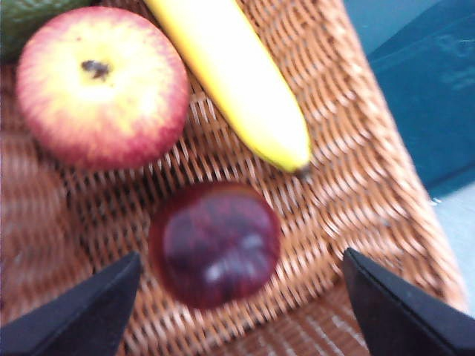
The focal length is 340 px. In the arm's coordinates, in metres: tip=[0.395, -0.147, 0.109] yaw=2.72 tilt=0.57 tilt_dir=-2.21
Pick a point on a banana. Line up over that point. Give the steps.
Banana: pixel (213, 36)
Spot straight below the gripper: (241, 258)
Error right in the image ≈ -0.012 m
Error up in the image ≈ 0.104 m
Image right, in the arm's axes = (cos(yaw), sin(yaw)) = (cos(2.72), sin(2.72)) = (-0.912, 0.409)
Image up, in the arm's axes = (-sin(yaw), cos(yaw)) = (-0.409, -0.912)
Move = error right × image right + error up × image up = -0.012 × (-0.912, 0.409) + 0.104 × (-0.409, -0.912) = (-0.032, -0.100) m
Goal = tip + move = (0.395, -0.147) + (-0.032, -0.100) = (0.363, -0.247) m
Length of the move = √((-0.032)² + (-0.100)²) = 0.105 m
Lined up already (within 0.02 m)? 0.105 ≥ 0.02, so no
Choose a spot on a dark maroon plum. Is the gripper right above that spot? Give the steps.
Dark maroon plum: pixel (215, 245)
Spot straight below the gripper: (241, 258)
Error right in the image ≈ -0.011 m
Error up in the image ≈ 0.005 m
Image right, in the arm's axes = (cos(yaw), sin(yaw)) = (cos(2.72), sin(2.72)) = (-0.912, 0.409)
Image up, in the arm's axes = (-sin(yaw), cos(yaw)) = (-0.409, -0.912)
Move = error right × image right + error up × image up = -0.011 × (-0.912, 0.409) + 0.005 × (-0.409, -0.912) = (0.008, -0.009) m
Goal = tip + move = (0.395, -0.147) + (0.008, -0.009) = (0.403, -0.156) m
Length of the move = √(0.008² + (-0.009)²) = 0.012 m
Lined up (within 0.02 m)? 0.012 < 0.02, so yes
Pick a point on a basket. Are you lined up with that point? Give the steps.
Basket: pixel (71, 220)
Spot straight below the gripper: (241, 258)
Error right in the image ≈ -0.083 m
Error up in the image ≈ 0.018 m
Image right, in the arm's axes = (cos(yaw), sin(yaw)) = (cos(2.72), sin(2.72)) = (-0.912, 0.409)
Image up, in the arm's axes = (-sin(yaw), cos(yaw)) = (-0.409, -0.912)
Move = error right × image right + error up × image up = -0.083 × (-0.912, 0.409) + 0.018 × (-0.409, -0.912) = (0.068, -0.050) m
Goal = tip + move = (0.395, -0.147) + (0.068, -0.050) = (0.463, -0.197) m
Length of the move = √(0.068² + (-0.050)²) = 0.084 m
Lined up (within 0.02 m)? 0.084 ≥ 0.02, so no
